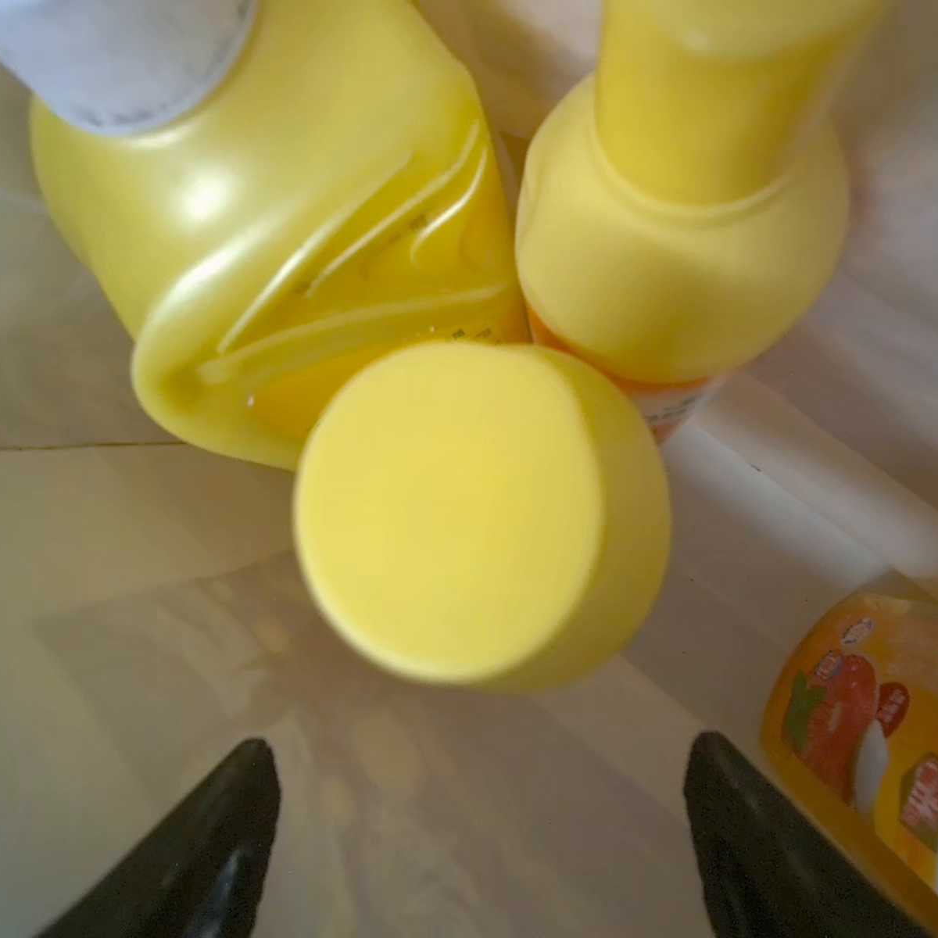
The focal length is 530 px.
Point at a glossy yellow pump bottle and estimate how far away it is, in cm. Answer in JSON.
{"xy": [682, 203], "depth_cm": 6.6}
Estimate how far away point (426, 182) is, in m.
0.085
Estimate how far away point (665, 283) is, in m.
0.075
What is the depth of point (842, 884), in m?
0.062
